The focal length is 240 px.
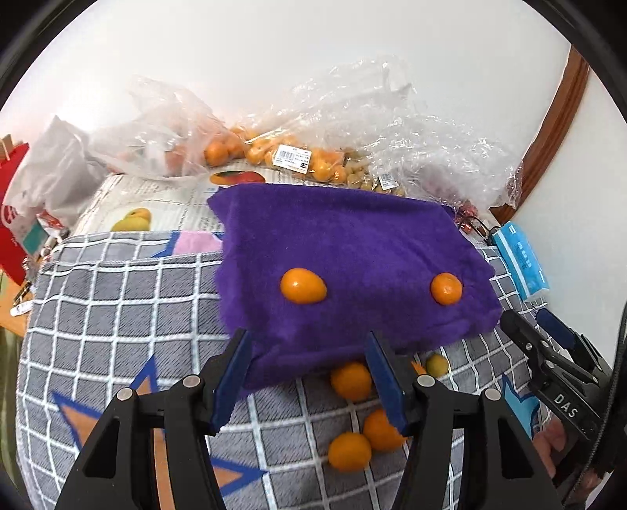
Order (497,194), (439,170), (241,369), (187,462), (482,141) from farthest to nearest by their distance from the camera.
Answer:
(497,194) > (439,170) > (482,141) > (241,369) > (187,462)

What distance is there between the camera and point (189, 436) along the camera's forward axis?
1.93 inches

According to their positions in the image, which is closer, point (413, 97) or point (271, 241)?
point (271, 241)

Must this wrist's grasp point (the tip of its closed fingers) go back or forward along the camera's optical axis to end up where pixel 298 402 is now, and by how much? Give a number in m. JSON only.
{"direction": "forward", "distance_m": 0.043}

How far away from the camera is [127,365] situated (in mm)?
150

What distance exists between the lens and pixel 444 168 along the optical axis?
1.060 feet

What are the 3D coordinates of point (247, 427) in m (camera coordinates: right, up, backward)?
(-0.047, -0.117, -0.152)

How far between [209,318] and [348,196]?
22.8 cm

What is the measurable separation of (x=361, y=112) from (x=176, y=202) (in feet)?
1.026

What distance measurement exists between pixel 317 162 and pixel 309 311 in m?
0.236

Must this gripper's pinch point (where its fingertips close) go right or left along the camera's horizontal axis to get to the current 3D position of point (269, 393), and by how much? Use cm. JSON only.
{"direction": "left", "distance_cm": 3.2}

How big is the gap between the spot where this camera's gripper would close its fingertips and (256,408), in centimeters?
8.9

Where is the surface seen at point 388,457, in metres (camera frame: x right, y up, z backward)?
(0.068, -0.159, -0.154)

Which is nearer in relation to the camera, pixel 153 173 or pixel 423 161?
pixel 153 173

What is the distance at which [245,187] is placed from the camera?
0.255 metres

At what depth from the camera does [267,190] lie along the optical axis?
0.872 feet

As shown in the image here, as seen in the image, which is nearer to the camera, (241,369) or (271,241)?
(241,369)

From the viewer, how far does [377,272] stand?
273 millimetres

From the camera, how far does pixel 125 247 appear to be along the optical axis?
0.211 meters

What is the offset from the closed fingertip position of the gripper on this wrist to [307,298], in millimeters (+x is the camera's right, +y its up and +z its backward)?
(-2, 12, -82)

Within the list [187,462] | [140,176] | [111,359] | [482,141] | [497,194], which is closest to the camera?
[187,462]

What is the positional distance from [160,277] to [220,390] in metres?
0.184

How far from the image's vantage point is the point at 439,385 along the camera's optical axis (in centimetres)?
6.9

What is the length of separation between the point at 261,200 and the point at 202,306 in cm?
13.5

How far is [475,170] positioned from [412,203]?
13.3 cm

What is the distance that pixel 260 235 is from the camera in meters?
0.247

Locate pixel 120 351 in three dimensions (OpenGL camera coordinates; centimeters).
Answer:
(-16.6, -6.9, -15.5)
